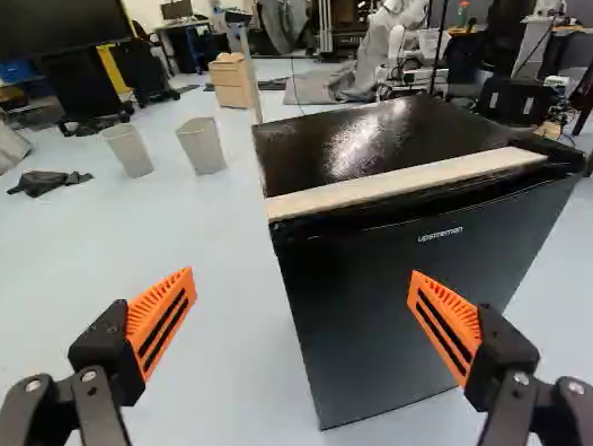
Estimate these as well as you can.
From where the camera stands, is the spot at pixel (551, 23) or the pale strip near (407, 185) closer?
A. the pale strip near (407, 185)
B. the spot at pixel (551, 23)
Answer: A
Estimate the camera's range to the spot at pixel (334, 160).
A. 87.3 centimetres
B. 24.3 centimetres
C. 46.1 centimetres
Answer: C
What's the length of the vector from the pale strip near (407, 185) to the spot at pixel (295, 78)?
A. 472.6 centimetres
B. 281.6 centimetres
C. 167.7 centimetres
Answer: A
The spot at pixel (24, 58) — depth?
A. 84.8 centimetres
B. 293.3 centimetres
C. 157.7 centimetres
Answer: B
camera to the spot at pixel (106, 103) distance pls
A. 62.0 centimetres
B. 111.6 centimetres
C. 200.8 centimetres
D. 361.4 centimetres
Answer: D
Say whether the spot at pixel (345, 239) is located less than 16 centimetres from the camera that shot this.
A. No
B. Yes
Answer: A
